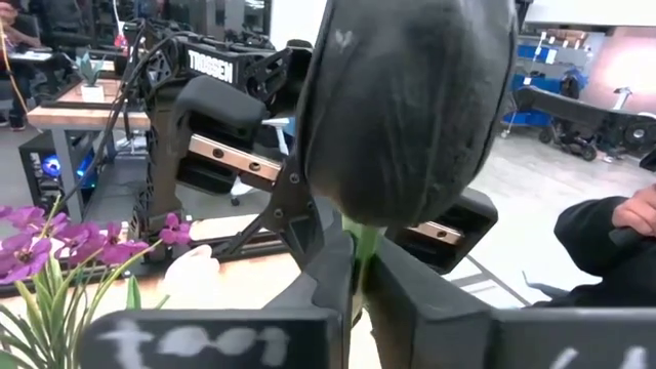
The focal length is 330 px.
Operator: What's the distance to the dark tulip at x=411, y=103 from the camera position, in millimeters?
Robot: I'd say 70 millimeters.
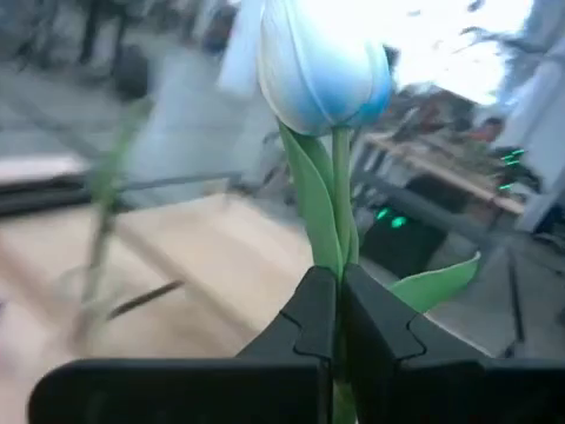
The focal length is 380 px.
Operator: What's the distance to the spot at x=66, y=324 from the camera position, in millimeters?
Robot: I'd say 434 millimeters.
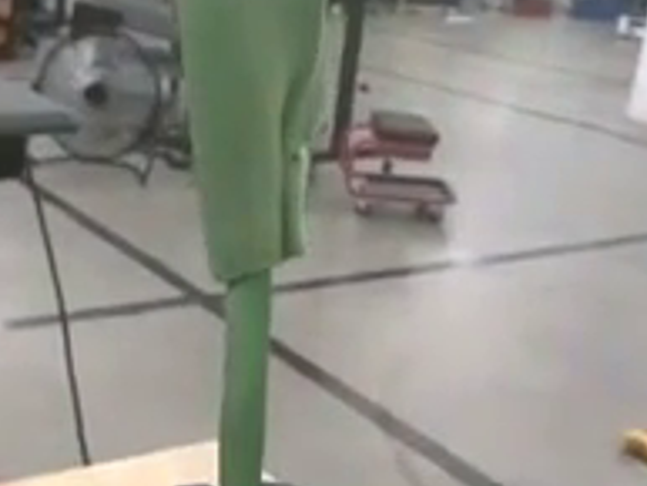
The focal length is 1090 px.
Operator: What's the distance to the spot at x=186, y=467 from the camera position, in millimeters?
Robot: I'd say 653 millimeters.
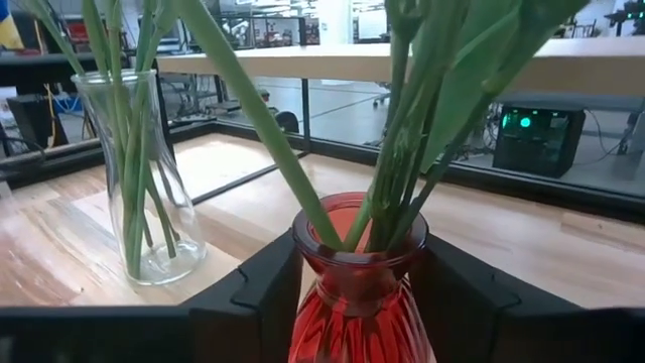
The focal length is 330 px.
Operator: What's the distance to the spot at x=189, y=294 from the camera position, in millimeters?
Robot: I'd say 224 millimeters.
